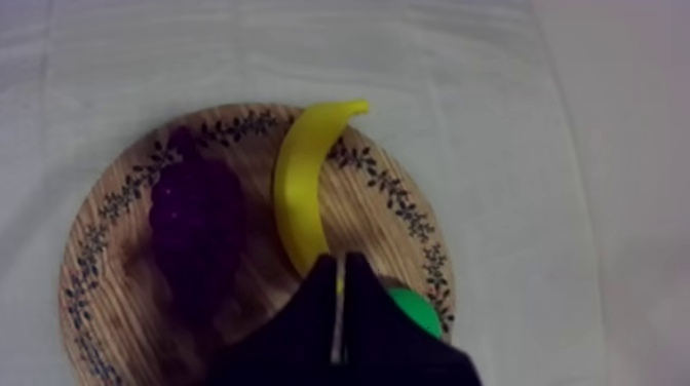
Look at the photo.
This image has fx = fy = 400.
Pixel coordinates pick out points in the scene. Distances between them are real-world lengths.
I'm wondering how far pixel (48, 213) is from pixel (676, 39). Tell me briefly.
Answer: roughly 59.7cm
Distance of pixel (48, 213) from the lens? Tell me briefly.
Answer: Roughly 22.4cm from the viewpoint.
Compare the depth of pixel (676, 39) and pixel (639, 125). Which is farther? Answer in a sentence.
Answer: It's pixel (639, 125).
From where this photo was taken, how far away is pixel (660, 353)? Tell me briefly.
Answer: About 35.4cm from the camera.
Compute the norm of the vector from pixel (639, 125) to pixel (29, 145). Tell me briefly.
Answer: Around 58.2cm.
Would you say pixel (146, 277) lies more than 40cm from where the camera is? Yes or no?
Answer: no
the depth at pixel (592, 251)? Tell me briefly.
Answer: About 41.2cm.
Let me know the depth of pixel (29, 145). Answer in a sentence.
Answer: That's 22.3cm.
